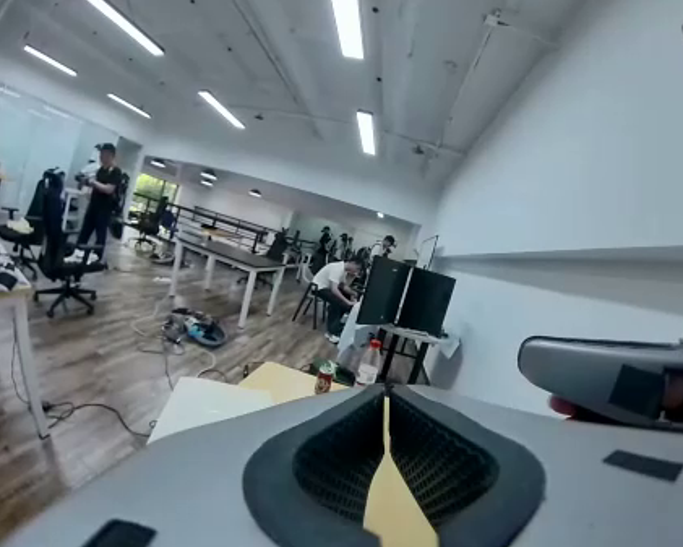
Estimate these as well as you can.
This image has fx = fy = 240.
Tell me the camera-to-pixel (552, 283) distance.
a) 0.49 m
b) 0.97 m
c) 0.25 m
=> b
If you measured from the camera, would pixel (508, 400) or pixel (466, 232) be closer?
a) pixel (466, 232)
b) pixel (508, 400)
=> b
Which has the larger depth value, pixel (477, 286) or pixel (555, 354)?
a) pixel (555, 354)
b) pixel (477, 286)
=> b
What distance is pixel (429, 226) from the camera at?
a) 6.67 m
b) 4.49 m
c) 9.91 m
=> b
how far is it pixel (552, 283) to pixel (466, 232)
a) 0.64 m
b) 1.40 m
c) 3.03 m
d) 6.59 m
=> b
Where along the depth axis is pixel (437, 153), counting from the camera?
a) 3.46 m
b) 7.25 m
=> a
